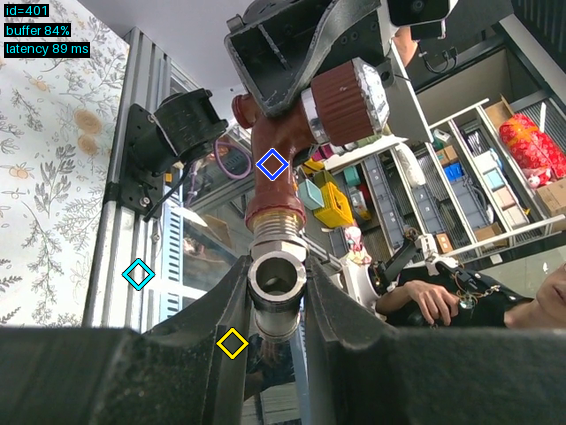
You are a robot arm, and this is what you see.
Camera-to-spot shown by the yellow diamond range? 86 millimeters
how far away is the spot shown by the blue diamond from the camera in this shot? 168 millimeters
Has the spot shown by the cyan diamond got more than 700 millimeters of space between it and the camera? No
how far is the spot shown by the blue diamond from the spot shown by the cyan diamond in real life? 351 millimeters
